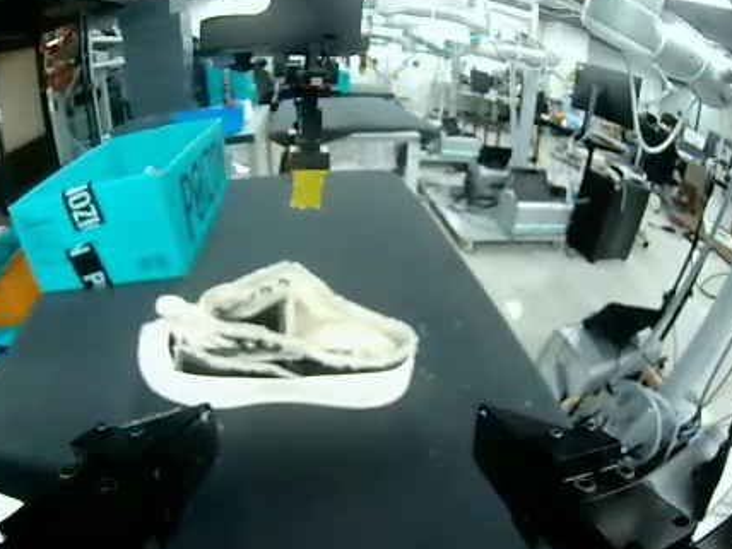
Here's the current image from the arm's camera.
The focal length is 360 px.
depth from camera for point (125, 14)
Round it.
106 centimetres.
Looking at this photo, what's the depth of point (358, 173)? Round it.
84 centimetres.
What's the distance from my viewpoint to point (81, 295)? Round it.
42 centimetres.
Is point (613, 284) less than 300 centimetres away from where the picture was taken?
Yes.
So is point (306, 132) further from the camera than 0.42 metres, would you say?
No.
